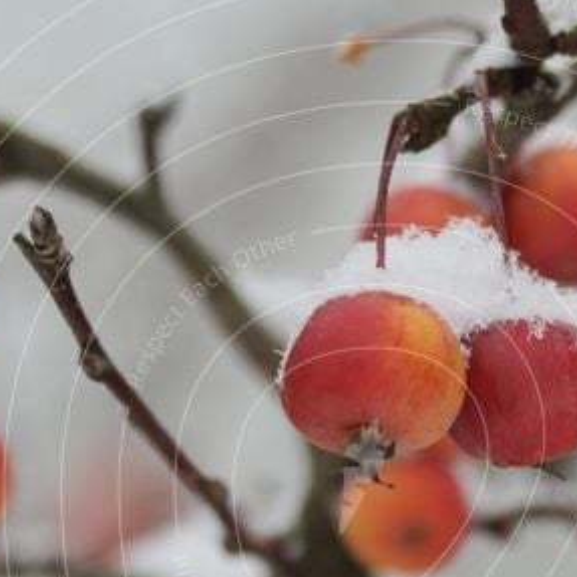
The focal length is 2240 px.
Q1. How far is it from the bare branch at (127,397) over to the cluster of crabapples at (515,356)? Answer in millimeters.
A1. 73 millimetres

Q2. is the bare branch at (127,397) behind the cluster of crabapples at (515,356) depth-wise
(Y/N)
A2. Y

Q3. I want to know how far pixel (523,15) is from the camera. Answer in millimeters.
A3. 316 millimetres

Q4. Judging from the image, how far is pixel (523,15) from pixel (39,308)? Answer in millimeters.
A4. 81 millimetres

Q5. Range to pixel (39,308)? Answer in millimeters.
A5. 322 millimetres

Q6. need distance pixel (272,133) to pixel (169,519)
Answer in millimeters.
A6. 58 millimetres

Q7. camera to pixel (272,133) distance pls
Answer in millimeters.
A7. 326 millimetres

